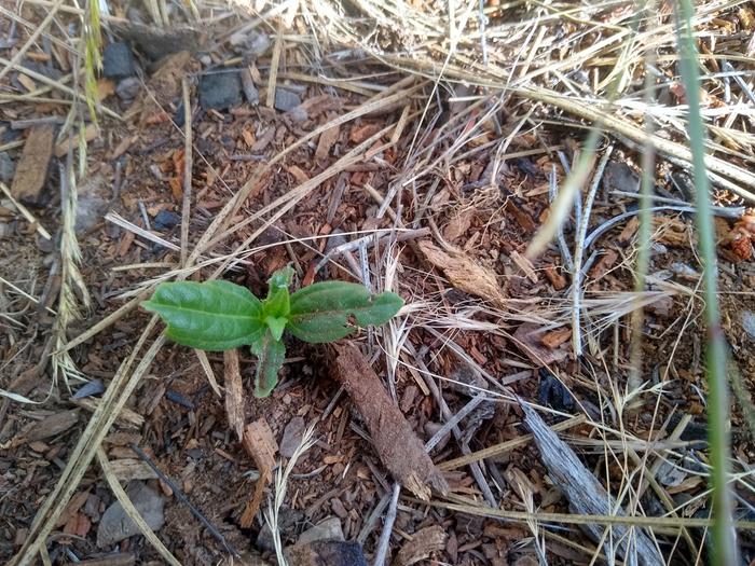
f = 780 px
how far away is the green leaf @ (208, 314) from the camera in this shot
0.219 m
Guess the length of the green seedling.
0.073 m
Quick one: depth of the gray rock @ (123, 522)?
0.220 m
